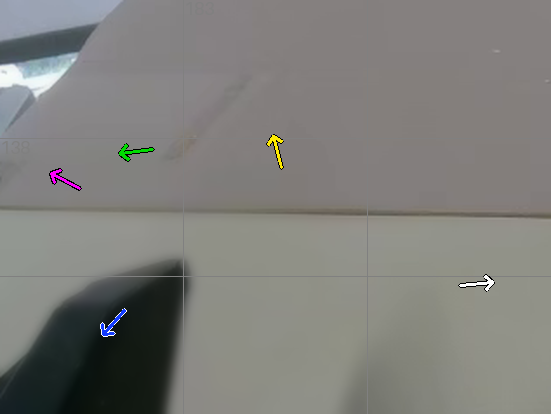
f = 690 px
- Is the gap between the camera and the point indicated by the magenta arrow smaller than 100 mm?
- No.
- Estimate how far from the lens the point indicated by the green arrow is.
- 299 mm.
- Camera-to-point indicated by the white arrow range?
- 178 mm.
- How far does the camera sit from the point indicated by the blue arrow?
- 74 mm.
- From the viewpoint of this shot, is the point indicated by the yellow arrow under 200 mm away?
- No.
